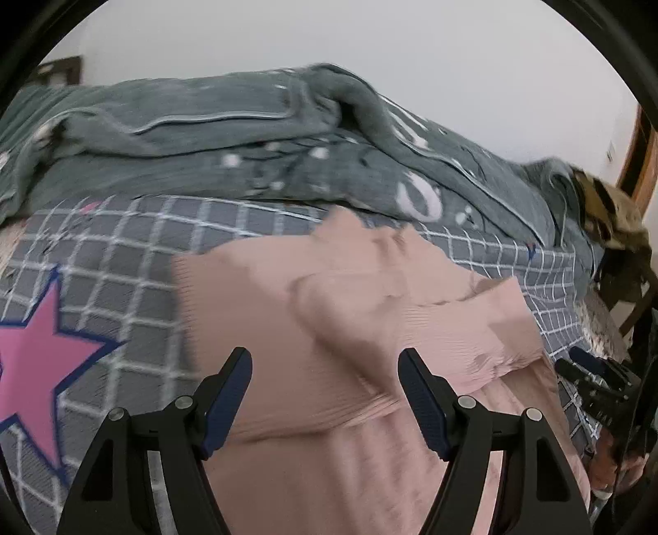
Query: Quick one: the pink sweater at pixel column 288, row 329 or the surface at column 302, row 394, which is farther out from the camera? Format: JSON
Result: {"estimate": "pink sweater at pixel column 288, row 329"}
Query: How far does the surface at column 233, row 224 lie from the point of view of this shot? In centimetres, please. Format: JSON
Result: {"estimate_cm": 24.3}
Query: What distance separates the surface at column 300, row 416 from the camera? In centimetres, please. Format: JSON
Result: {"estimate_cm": 12.7}
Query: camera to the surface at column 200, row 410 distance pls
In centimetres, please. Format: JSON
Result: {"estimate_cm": 6.8}
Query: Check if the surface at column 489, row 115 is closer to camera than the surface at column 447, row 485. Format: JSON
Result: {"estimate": false}
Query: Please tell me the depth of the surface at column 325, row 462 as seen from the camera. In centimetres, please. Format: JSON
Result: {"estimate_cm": 11.7}
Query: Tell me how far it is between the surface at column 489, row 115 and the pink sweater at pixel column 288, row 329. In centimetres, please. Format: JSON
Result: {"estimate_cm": 87.0}
